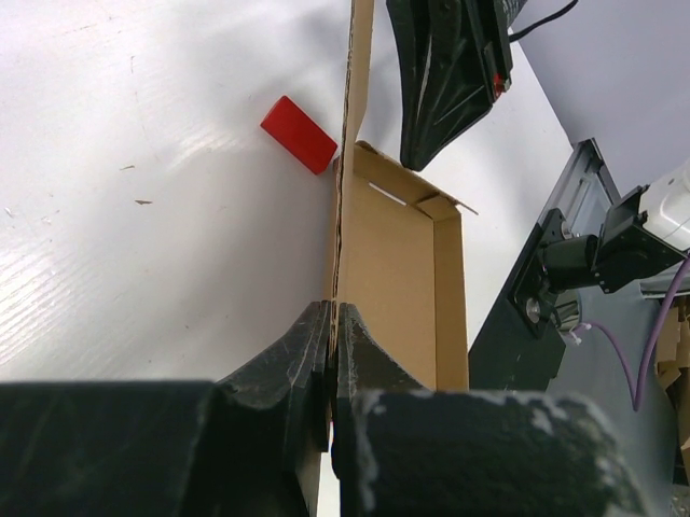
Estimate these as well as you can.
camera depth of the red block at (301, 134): 32 cm
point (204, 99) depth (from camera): 29 cm
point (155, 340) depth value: 24 cm
